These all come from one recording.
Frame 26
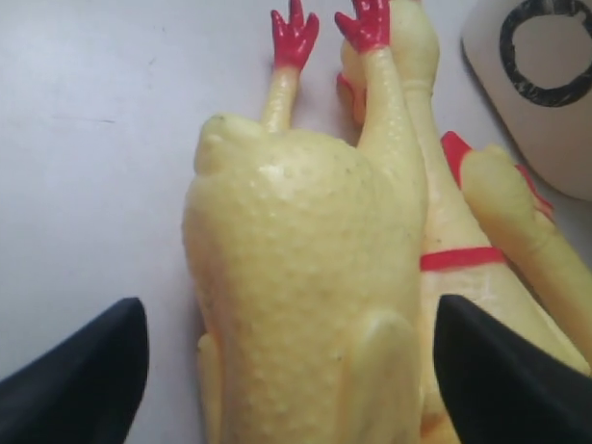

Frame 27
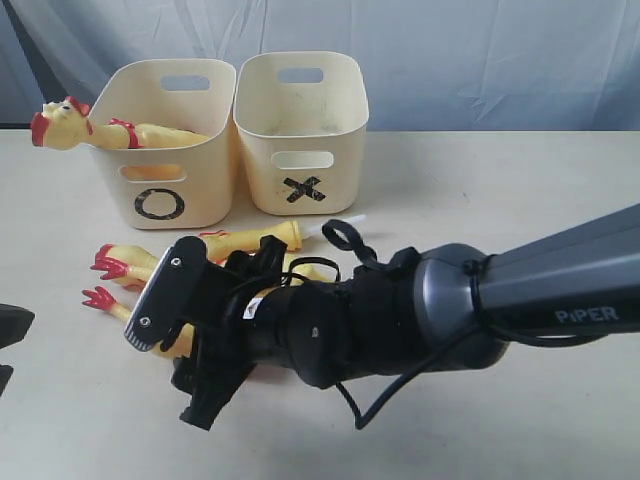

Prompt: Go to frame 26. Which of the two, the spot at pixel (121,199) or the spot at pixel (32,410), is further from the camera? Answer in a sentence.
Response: The farther one is the spot at pixel (121,199).

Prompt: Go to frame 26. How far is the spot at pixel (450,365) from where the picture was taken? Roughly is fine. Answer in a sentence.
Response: The depth is 0.10 meters.

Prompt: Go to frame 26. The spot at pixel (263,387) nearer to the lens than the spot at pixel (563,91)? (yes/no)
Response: yes

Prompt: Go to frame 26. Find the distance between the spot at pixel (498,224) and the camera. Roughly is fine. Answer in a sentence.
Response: The spot at pixel (498,224) sits about 0.24 meters away.

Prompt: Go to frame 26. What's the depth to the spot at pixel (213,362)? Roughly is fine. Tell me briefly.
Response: Around 0.14 meters.

